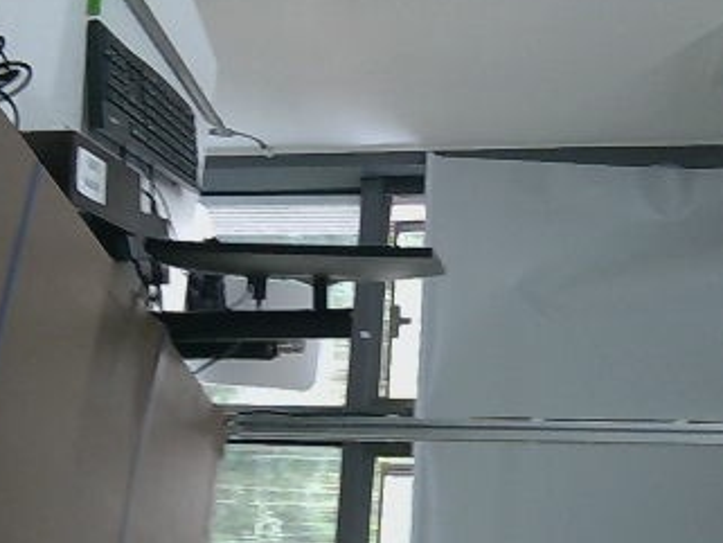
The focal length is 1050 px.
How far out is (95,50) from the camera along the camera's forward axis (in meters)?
1.397

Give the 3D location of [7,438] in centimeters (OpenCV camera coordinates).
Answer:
(-29.8, 14.0, 86.6)

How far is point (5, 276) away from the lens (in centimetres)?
86.5

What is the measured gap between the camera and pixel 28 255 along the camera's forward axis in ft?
2.969

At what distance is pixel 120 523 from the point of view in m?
1.066

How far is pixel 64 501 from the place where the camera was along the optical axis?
0.959 meters

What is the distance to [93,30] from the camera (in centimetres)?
140.2

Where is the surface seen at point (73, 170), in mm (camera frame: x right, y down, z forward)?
(-297, -104, 1073)

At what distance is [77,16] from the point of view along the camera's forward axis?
1383 millimetres

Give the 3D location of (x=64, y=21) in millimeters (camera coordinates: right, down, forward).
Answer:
(-382, -321, 1343)

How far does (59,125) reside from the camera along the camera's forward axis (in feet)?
4.352

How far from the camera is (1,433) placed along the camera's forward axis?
85.5cm
